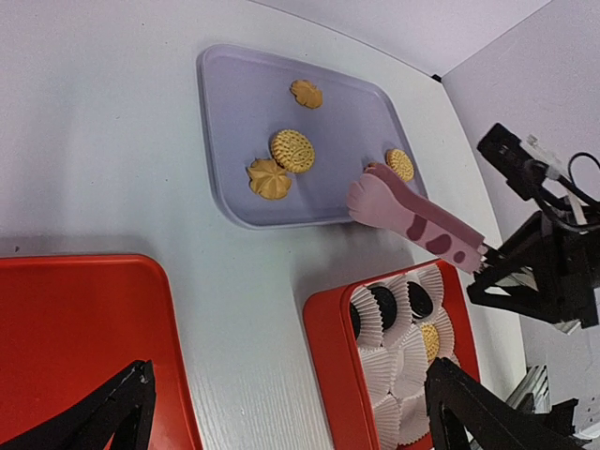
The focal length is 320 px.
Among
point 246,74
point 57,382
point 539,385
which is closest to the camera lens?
point 57,382

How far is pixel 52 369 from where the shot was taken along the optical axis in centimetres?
15.6

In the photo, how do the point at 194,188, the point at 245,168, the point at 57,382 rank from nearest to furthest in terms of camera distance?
the point at 57,382
the point at 194,188
the point at 245,168

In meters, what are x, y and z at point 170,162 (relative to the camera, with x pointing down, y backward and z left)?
(-0.049, -0.258, 0.104)

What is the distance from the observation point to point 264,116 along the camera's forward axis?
329mm

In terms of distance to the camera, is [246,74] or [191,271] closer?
[191,271]

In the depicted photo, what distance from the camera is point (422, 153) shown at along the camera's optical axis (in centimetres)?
49.0

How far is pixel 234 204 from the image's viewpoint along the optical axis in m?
0.28

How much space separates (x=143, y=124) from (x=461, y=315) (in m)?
0.39

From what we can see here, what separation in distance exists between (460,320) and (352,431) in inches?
7.52

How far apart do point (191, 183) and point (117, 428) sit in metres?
0.22

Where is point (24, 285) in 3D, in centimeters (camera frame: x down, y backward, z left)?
(4.5, -16.3, 18.3)

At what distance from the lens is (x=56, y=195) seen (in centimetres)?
19.7

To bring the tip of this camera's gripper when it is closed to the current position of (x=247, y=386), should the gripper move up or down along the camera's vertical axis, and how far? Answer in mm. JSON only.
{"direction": "down", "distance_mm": 80}

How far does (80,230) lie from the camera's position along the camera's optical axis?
201mm

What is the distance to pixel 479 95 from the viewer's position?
2.040 feet

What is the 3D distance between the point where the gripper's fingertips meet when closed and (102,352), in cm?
16.0

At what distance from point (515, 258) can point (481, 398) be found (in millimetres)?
157

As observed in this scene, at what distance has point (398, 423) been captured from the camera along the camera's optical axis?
0.820ft

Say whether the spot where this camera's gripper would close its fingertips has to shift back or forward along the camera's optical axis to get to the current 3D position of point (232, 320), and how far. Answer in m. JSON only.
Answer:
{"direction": "forward", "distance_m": 0.150}

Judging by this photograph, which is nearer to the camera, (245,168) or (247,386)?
(247,386)

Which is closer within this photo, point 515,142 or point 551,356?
point 515,142

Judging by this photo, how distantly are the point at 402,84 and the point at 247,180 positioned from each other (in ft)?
1.39

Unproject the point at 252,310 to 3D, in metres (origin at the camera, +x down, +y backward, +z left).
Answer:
(0.075, -0.254, 0.032)

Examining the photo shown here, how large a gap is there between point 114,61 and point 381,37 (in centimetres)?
49.9

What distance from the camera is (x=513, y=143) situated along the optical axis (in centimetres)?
16.6

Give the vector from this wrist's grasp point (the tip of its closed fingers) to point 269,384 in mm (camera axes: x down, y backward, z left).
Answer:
(83, -145, 18)
